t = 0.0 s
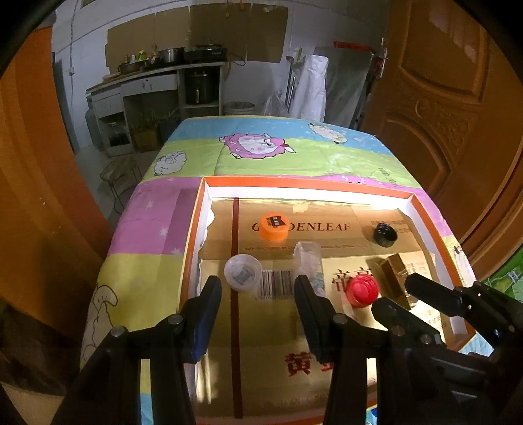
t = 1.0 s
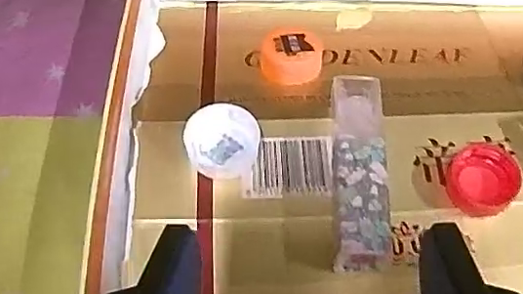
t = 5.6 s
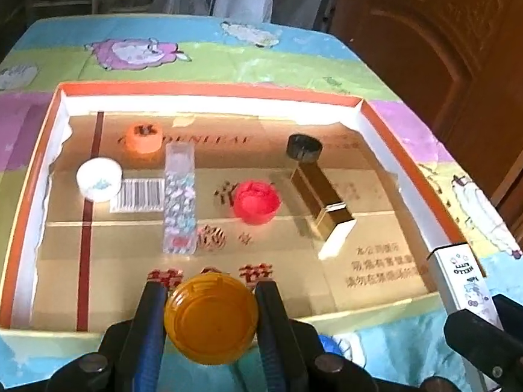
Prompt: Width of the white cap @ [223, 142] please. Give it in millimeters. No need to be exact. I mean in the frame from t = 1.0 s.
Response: It's about 31mm across.

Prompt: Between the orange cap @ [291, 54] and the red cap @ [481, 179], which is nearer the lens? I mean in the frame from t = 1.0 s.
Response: It looks like the red cap is nearer.

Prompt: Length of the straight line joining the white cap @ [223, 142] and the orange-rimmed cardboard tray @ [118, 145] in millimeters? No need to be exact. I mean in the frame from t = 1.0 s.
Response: Looks like 42mm.

